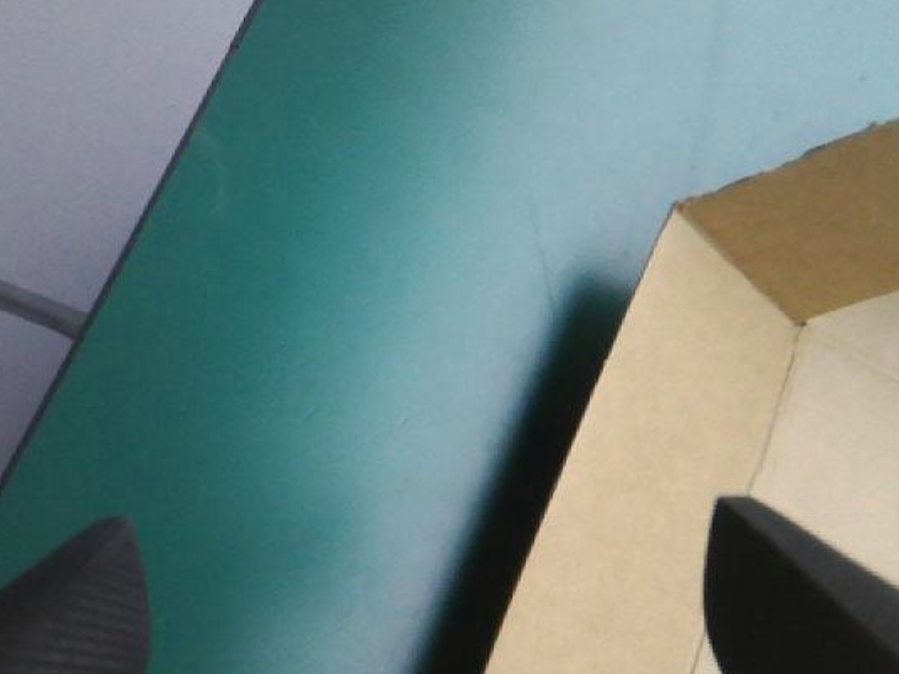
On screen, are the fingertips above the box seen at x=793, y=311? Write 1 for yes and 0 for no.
0
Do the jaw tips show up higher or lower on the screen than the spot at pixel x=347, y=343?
lower
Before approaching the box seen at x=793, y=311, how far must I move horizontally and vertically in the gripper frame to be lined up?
right by 17.2 centimeters, then down by 4.6 centimeters
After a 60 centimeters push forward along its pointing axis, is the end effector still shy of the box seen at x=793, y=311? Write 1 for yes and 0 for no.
0
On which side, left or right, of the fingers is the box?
right
